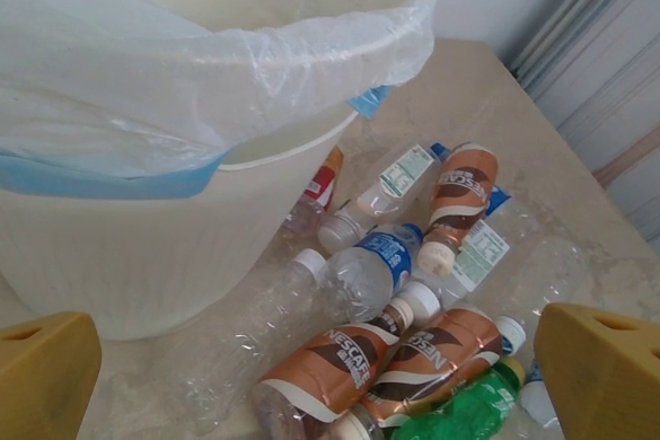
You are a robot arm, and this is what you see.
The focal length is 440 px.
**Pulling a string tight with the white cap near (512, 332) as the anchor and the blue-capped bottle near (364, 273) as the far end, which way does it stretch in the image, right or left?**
left

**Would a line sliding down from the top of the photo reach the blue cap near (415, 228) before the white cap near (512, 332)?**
yes

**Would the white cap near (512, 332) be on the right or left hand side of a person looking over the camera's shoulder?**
right

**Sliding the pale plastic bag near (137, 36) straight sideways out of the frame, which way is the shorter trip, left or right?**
left

